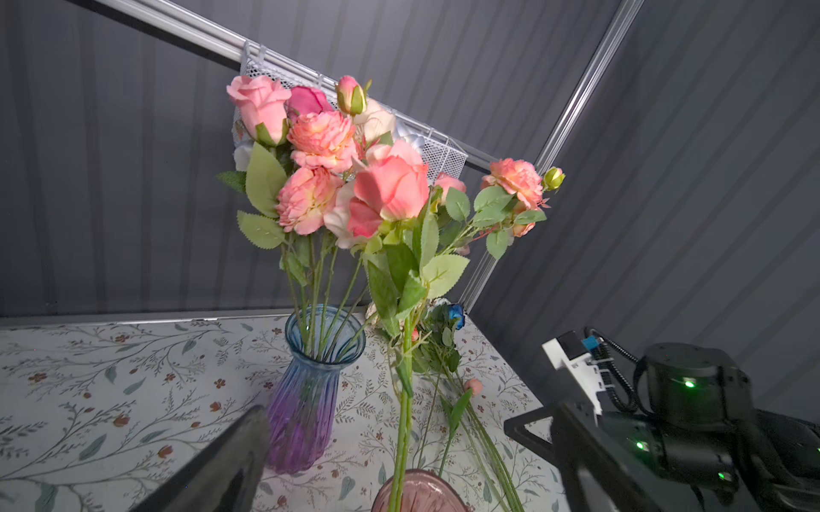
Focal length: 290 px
**Along the gripper's pointing direction, how far is the fingertip plane from the purple vase near [303, 404]? Answer in m. Roughly is fine. Leave out the unit.**
0.19

**How far left or right of the fingertips is the purple vase near [303, 404]? Answer in m. Roughly is fine. Leave out the unit. Use signs: + is right.**
-0.13

